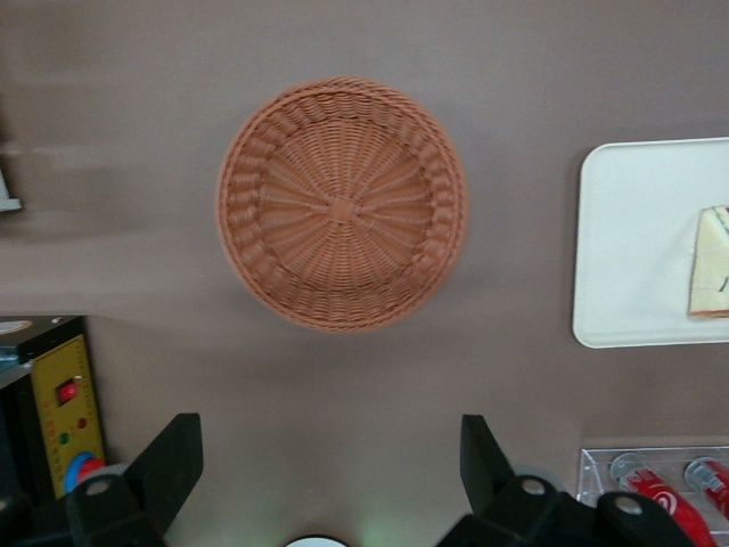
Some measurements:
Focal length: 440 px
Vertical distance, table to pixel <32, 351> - 103 mm.
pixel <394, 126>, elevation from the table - 27 mm.
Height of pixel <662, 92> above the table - 0 mm.
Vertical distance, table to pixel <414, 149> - 23 mm.
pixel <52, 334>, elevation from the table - 66 mm.
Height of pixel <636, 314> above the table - 0 mm.
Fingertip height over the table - 425 mm.
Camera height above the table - 573 mm.
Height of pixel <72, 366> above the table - 47 mm.
